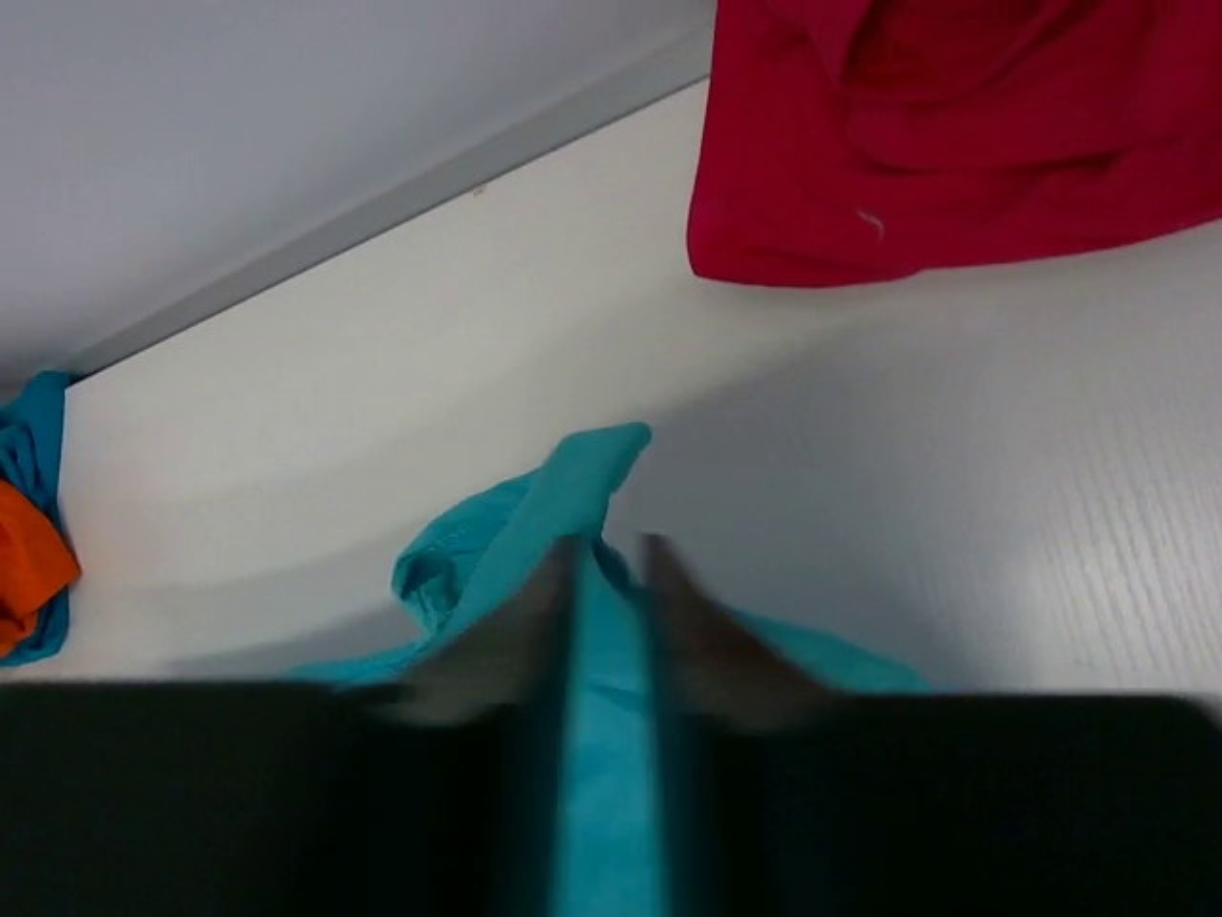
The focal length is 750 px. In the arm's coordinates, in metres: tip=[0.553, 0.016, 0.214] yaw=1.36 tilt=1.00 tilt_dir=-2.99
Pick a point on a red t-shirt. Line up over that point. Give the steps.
Red t-shirt: pixel (955, 132)
Spot straight below the gripper: (828, 519)
Error right in the image ≈ 0.055 m
Error up in the image ≈ 0.146 m
Image right, in the arm's axes = (cos(yaw), sin(yaw)) = (cos(1.36), sin(1.36)) = (0.209, 0.978)
Image up, in the arm's axes = (-sin(yaw), cos(yaw)) = (-0.978, 0.209)
Move = error right × image right + error up × image up = 0.055 × (0.209, 0.978) + 0.146 × (-0.978, 0.209) = (-0.131, 0.084) m
New position = tip + move = (0.553, 0.016) + (-0.131, 0.084) = (0.422, 0.100) m
Length of the move = √((-0.131)² + 0.084²) = 0.156 m
Already lined up (within 0.02 m)? 0.156 ≥ 0.02, so no
